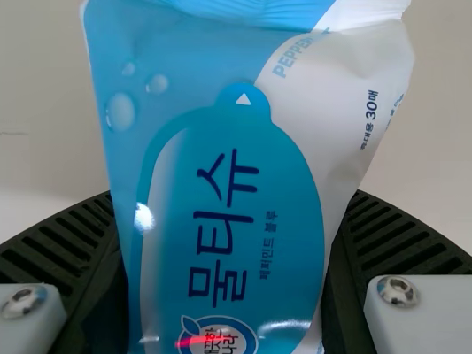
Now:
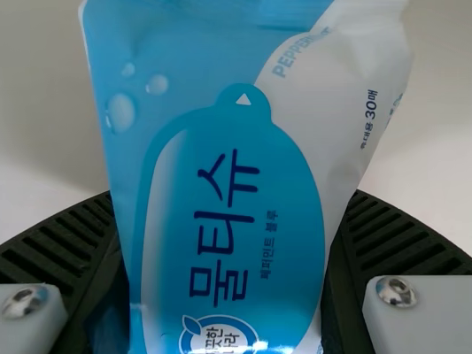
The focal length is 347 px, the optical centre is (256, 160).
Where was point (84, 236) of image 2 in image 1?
on the gripper
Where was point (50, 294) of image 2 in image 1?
on the gripper
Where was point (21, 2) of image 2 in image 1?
[437, 58]
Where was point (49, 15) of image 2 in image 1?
[451, 66]
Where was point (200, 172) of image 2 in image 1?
moved
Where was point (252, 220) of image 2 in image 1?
moved
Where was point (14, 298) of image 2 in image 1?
on the gripper
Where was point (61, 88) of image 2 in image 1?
[449, 116]
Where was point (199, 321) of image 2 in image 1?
moved
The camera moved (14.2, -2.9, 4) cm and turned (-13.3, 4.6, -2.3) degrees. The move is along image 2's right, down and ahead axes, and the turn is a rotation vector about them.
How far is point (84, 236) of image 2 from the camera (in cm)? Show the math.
In image 1: it moves with the camera, so can't triangulate
Estimated depth ≈ 8.9 cm
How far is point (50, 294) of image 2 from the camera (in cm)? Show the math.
In image 1: it moves with the camera, so can't triangulate
Estimated depth ≈ 6.5 cm
